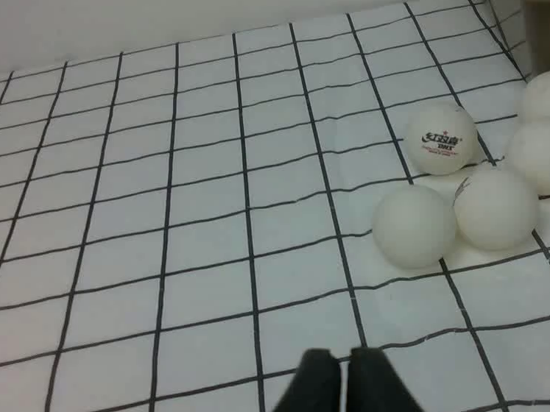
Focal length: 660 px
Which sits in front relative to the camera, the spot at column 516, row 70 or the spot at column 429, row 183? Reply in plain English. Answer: Looks like the spot at column 429, row 183.
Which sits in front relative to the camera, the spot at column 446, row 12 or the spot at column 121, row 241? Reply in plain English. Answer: Looks like the spot at column 121, row 241.
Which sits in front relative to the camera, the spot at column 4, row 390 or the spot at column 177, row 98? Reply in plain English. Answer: Looks like the spot at column 4, row 390.
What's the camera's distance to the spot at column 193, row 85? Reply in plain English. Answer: It's 19.6in away.
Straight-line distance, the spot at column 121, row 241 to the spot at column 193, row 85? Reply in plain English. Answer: It's about 6.8in.
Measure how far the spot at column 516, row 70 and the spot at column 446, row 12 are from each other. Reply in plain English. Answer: Roughly 4.3in in a straight line.
